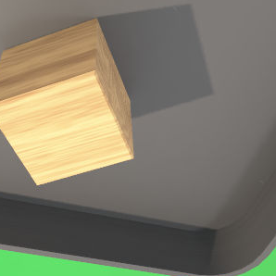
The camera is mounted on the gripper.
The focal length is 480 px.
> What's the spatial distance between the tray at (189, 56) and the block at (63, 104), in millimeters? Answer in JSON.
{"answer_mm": 70}
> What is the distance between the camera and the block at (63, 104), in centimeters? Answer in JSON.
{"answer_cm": 18.0}
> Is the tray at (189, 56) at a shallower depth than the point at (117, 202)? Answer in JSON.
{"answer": true}
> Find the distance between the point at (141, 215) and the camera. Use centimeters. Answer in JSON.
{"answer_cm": 28.6}
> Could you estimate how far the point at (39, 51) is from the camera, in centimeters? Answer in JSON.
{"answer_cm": 20.0}
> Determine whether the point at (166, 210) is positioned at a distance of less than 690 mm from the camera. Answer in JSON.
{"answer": true}
